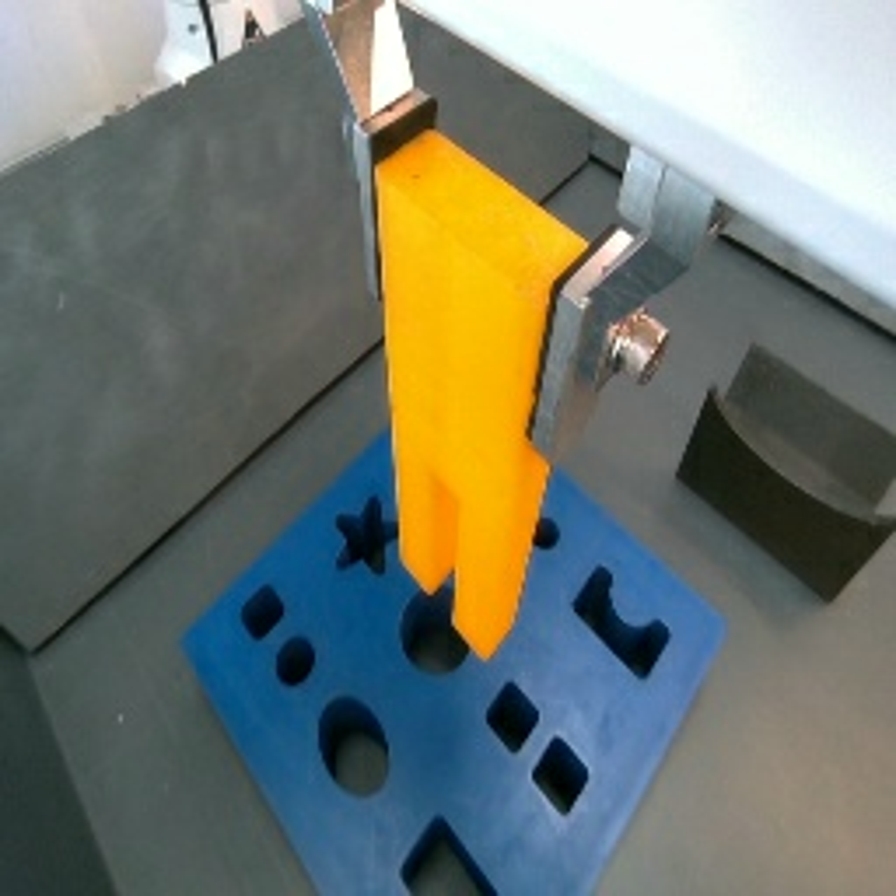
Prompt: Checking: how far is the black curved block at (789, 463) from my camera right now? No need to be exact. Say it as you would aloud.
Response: forty-two centimetres

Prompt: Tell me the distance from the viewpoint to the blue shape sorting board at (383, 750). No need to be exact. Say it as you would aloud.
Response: thirty-three centimetres

